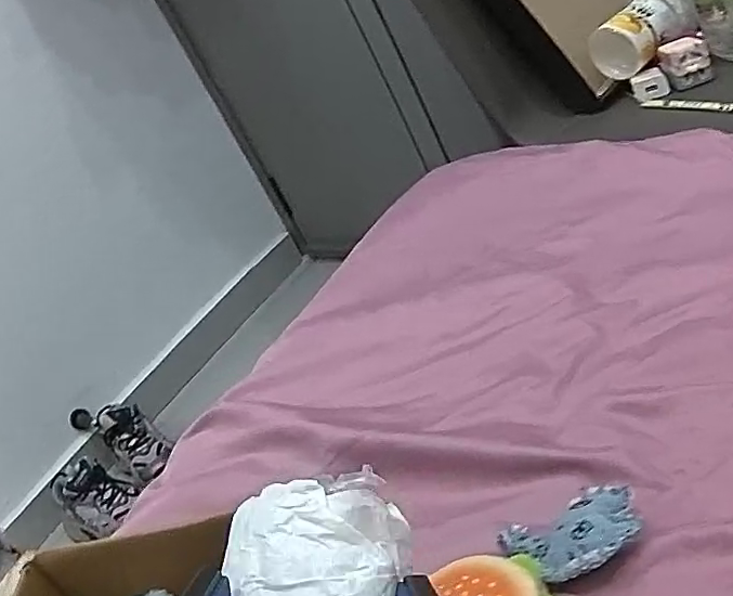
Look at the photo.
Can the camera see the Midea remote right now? no
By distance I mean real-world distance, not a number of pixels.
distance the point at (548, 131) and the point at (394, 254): approx. 262 millimeters
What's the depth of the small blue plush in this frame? approx. 322 millimeters
